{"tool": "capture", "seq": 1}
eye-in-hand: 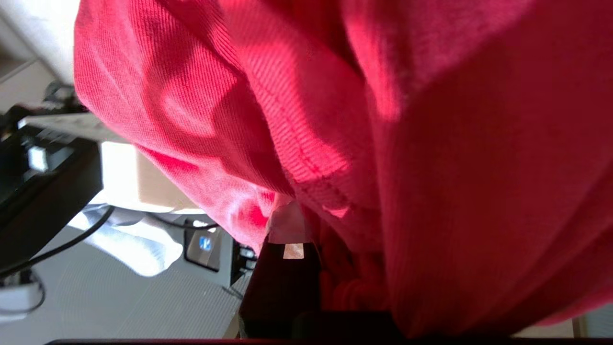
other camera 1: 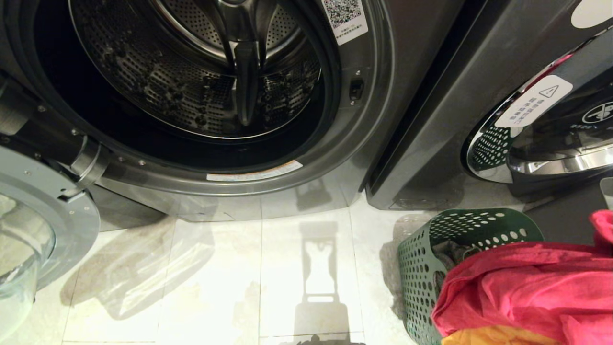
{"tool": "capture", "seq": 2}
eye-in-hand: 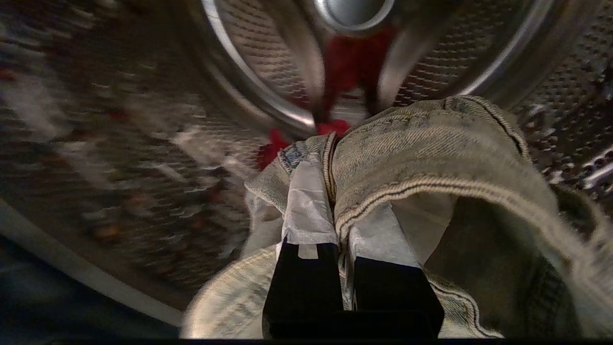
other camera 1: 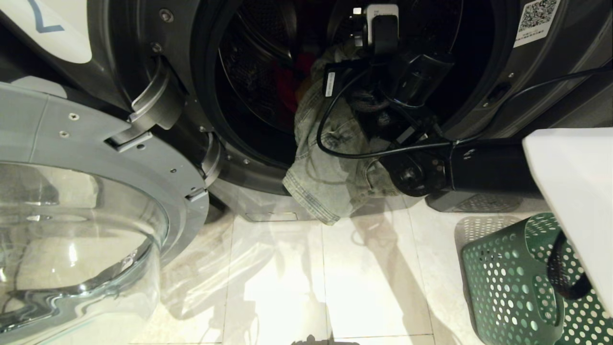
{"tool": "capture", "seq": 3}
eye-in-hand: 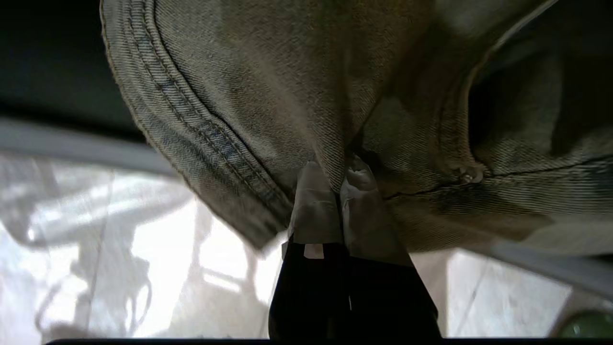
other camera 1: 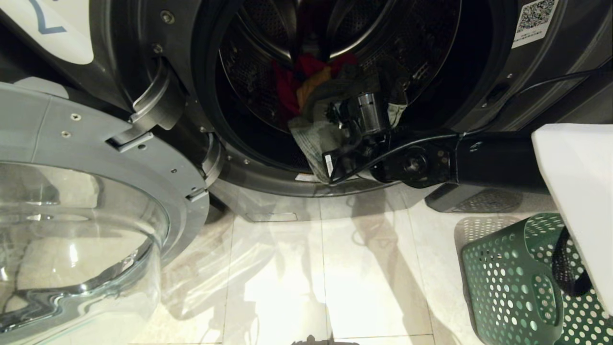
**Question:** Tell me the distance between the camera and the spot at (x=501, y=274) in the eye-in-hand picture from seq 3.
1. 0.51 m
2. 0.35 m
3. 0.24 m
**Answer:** 1

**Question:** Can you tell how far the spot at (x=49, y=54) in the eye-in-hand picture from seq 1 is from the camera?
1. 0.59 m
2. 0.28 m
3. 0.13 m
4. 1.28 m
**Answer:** 4

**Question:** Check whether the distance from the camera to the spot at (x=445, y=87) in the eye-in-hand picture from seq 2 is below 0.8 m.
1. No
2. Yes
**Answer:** 2

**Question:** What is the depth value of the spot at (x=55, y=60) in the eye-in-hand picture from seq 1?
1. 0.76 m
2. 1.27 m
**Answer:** 2

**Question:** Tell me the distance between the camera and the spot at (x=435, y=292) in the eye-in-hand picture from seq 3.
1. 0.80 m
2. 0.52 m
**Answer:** 2

